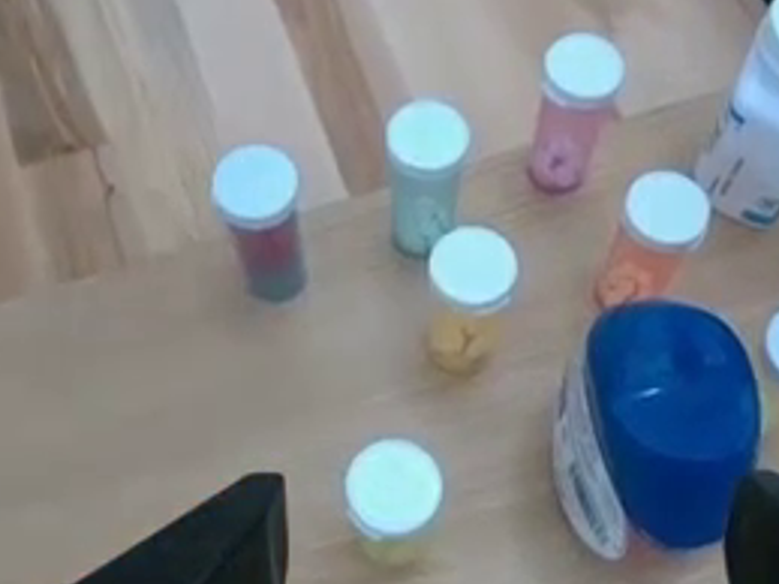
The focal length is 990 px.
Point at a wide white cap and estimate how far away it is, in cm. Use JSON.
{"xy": [392, 480], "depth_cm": 26.7}
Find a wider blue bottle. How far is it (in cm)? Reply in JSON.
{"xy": [660, 416], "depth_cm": 24.6}
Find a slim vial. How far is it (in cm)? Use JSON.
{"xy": [585, 58], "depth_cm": 32.6}
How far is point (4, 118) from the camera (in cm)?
43.6
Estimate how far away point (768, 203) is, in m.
0.36
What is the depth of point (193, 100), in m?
0.44
